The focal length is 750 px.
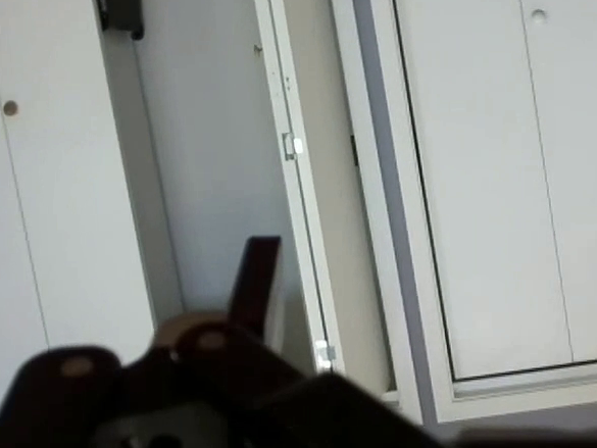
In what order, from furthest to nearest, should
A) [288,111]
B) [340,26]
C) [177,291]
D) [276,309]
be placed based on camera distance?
[177,291] → [340,26] → [288,111] → [276,309]

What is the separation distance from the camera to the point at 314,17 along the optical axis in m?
2.160

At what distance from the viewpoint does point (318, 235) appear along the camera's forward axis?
2.017 meters

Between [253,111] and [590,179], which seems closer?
[590,179]

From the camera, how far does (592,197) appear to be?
2179 millimetres

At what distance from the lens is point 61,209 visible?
2.368m

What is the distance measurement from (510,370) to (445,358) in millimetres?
200

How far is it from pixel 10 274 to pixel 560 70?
178.8cm

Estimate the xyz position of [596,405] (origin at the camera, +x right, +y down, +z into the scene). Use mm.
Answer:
(909, 553, 2265)

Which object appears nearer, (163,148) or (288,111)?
(288,111)

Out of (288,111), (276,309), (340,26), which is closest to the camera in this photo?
(276,309)

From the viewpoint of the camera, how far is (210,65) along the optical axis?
2.714 meters

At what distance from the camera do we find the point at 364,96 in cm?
226.0

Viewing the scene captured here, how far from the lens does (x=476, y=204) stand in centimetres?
223.5

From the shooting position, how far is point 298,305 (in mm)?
2209

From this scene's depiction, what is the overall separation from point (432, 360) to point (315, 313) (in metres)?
0.450

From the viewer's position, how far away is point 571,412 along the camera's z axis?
2266 millimetres

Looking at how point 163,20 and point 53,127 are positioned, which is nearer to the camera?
point 53,127

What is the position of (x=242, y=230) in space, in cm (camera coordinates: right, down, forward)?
(-20.0, 2.0, 274.2)

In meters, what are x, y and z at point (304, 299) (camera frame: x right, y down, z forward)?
(0.019, 0.206, 2.075)

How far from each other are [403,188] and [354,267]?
29.1 cm

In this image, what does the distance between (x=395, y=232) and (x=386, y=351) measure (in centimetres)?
36.2

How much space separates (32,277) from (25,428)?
2427 mm
